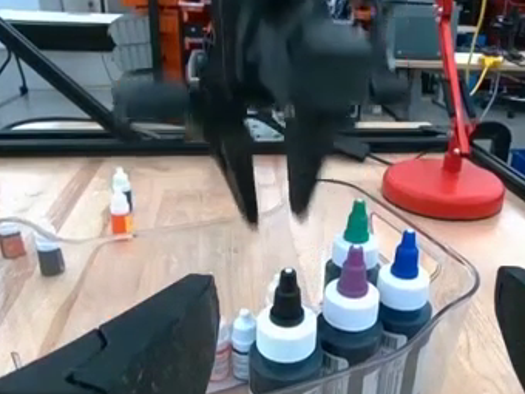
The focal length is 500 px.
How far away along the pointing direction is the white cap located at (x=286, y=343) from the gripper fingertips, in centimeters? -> The white cap located at (x=286, y=343): 8.9 centimeters.
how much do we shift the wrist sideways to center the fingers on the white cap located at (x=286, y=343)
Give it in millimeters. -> My estimate is 22 millimeters left.
